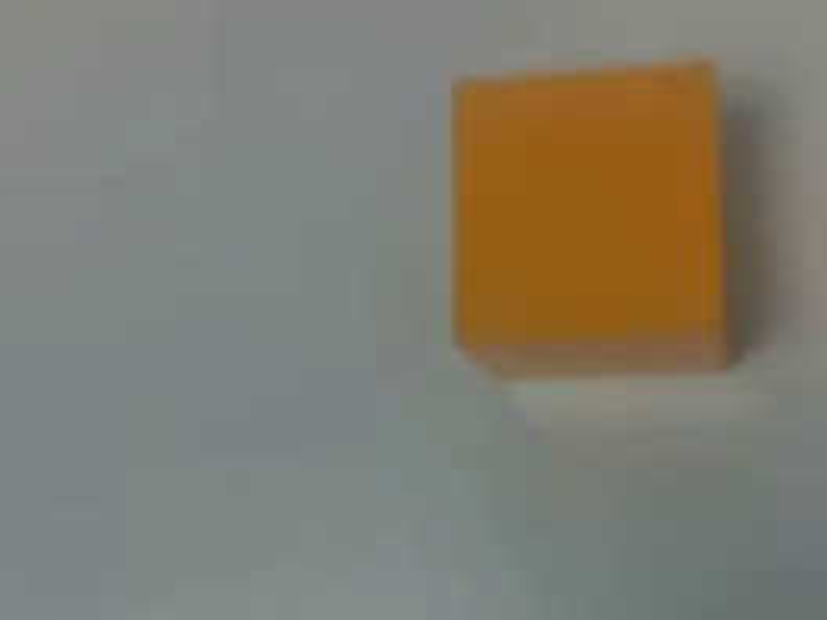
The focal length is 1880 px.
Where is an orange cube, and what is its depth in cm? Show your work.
Position in the image: (587, 198)
Edge pixels: (579, 75), (593, 372)
Apparent span = √((593 - 579)² + (372 - 75)²) = 297 px
Actual span ≈ 4.6 cm
Distance from the camera = focal length · actual span / apparent span = 1880 · 4.6 / 297 = 29.1 cm
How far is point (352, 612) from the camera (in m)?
0.330
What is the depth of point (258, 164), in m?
0.344
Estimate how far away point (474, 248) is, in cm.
29.2
